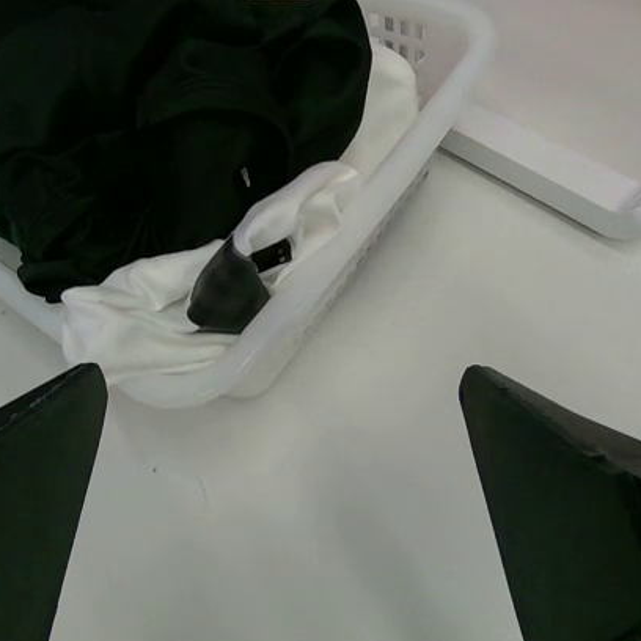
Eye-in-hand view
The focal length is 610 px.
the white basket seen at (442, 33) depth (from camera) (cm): 32.9
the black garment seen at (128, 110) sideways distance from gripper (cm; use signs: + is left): 7.4
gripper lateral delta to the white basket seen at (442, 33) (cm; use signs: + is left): -7.9
